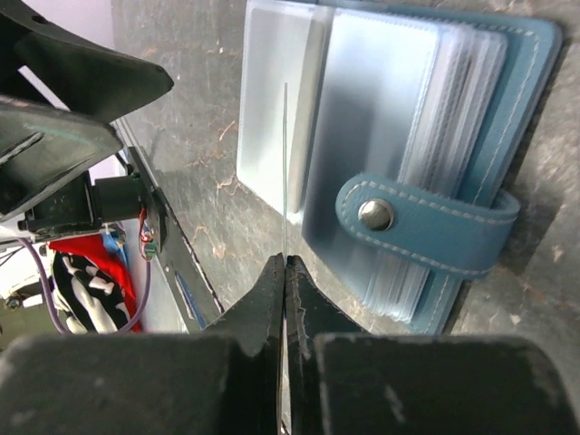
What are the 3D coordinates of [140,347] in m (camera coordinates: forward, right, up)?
(0.033, -0.013, -0.011)

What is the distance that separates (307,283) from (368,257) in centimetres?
3.6

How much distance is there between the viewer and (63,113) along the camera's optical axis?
171 mm

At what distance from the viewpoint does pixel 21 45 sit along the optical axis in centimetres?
21.5

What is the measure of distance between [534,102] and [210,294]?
0.329 metres

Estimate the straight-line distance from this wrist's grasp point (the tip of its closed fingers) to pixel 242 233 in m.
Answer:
0.138

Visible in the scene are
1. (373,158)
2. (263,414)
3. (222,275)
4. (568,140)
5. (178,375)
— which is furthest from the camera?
(222,275)

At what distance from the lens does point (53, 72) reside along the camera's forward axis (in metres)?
0.223

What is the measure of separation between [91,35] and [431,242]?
2.509ft

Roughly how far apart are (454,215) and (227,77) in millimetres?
206

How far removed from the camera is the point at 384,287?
13.6cm

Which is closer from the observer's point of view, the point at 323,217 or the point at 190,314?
the point at 323,217

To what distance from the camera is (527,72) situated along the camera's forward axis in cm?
9.3

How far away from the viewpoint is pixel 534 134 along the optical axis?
10.0 cm

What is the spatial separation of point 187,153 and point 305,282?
0.292 metres

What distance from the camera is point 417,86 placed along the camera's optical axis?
0.109 meters

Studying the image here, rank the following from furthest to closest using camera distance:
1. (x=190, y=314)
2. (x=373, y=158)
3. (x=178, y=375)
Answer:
(x=190, y=314) > (x=373, y=158) > (x=178, y=375)

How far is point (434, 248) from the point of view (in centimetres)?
10.5

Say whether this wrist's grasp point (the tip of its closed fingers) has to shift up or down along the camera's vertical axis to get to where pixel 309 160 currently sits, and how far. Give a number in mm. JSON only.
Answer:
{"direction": "up", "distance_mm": 42}

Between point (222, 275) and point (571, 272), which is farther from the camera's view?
point (222, 275)

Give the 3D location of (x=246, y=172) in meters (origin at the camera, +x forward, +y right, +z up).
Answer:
(0.220, -0.025, 0.025)

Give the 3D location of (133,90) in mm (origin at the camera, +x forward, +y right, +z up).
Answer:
(223, -89, 73)

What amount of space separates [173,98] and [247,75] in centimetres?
21.1

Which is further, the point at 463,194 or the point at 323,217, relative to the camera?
the point at 323,217

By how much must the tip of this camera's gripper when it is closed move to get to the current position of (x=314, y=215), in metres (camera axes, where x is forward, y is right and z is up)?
(0.022, 0.012, 0.018)

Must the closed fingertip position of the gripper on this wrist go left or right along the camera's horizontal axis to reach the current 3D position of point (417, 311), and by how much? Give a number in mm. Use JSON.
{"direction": "right", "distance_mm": 46}

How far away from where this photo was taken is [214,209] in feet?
1.078
